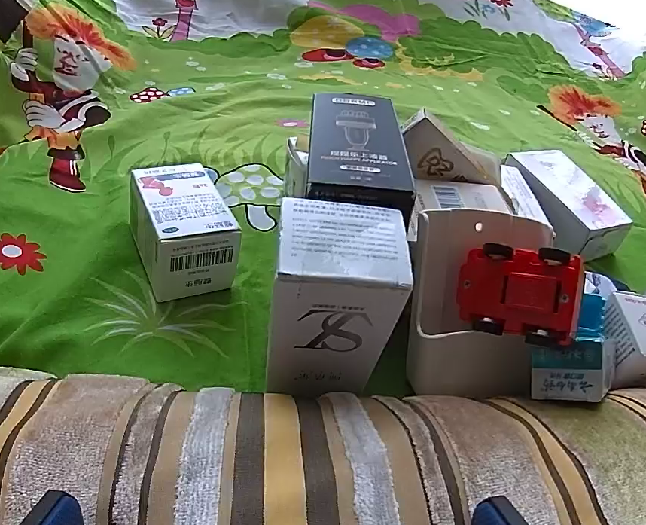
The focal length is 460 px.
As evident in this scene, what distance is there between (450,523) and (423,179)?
177 millimetres

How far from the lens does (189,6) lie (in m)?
0.50

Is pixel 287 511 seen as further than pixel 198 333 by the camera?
No

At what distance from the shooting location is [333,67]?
0.50m

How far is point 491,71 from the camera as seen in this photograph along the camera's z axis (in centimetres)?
53.7

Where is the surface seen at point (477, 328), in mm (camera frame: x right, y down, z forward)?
(63, 24, 179)

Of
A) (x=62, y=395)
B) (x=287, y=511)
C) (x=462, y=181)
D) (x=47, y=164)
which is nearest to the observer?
(x=287, y=511)

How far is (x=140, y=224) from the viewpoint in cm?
23.0

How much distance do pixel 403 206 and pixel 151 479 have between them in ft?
0.40

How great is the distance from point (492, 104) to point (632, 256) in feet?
0.80

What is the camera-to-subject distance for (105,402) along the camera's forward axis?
0.13 metres

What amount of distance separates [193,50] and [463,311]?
1.420 ft

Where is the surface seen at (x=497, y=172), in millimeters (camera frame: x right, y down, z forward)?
(107, -59, 272)

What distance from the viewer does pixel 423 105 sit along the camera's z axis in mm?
447

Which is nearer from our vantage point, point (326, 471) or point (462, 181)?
point (326, 471)

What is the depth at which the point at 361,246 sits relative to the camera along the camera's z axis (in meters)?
0.14

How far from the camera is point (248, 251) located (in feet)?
0.85

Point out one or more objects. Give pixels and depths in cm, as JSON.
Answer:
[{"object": "black carton", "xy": [362, 151], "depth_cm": 17.9}, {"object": "barcode", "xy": [202, 258], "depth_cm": 21.3}, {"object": "white holder", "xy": [443, 324], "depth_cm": 20.0}, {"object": "red toy car", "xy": [519, 290], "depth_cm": 17.3}]
